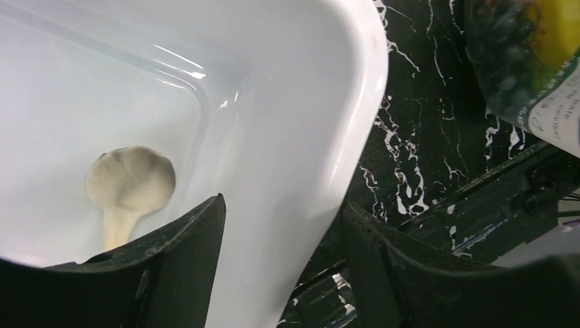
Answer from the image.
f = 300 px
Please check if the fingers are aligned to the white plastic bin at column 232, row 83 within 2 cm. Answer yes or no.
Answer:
No
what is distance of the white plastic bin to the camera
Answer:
I'd say 24.7 cm.
